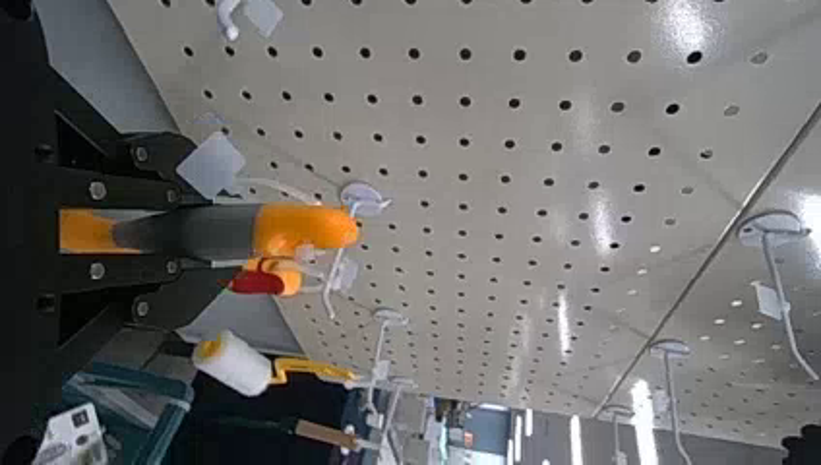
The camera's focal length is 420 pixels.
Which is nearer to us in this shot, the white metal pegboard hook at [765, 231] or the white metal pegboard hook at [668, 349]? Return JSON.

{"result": "white metal pegboard hook at [765, 231]"}

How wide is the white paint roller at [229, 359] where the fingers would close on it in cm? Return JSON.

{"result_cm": 4.4}

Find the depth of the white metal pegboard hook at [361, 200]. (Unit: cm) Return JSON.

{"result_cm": 32.5}

